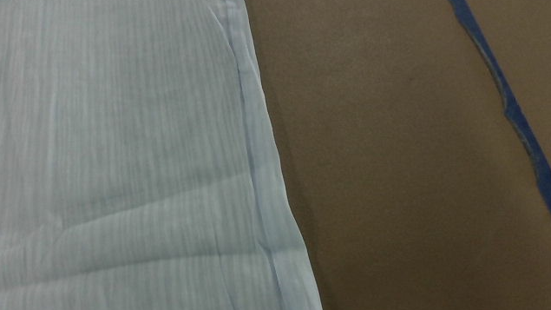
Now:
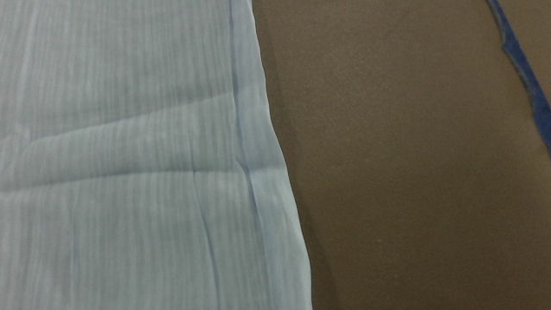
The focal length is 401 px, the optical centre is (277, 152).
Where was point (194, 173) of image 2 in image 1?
[220, 257]
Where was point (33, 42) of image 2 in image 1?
[55, 127]
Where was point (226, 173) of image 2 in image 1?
[249, 256]
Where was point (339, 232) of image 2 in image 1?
out of view
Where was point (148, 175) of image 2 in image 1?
[177, 261]
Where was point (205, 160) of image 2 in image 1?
[229, 243]
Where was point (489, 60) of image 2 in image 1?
[493, 126]
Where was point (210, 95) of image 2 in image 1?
[228, 176]
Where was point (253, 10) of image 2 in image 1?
[262, 84]
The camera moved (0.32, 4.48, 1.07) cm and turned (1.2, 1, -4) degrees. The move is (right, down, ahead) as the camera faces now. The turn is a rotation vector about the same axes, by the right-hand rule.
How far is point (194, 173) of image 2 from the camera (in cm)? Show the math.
Same point in image 1: (220, 257)
Lens distortion: small
Corrected for the turn = (220, 257) rotated by (-1.2, -1, 4) degrees = (205, 262)
Shift in y = 262 - 173 = 89 px
Pixels from centre = 262 - 152 = 110 px
Depth = (focal length * move down - pixels from centre * move ahead) / shift = (401 * 4.48 - 110 * 1.07) / 89 = (1796.48 - 117.7) / 89 = 1678.78 / 89 = 18.9 cm
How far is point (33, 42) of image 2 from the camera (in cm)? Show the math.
Same point in image 1: (55, 127)
Lens distortion: small
Corrected for the turn = (55, 127) rotated by (-1.2, -1, 4) degrees = (48, 119)
Shift in y = 119 - 42 = 77 px
Pixels from centre = 119 - 152 = -33 px
Depth = (focal length * move down - pixels from centre * move ahead) / shift = (401 * 4.48 - (-33) * 1.07) / 77 = (1796.48 - (-35.31)) / 77 = 1831.79 / 77 = 23.8 cm
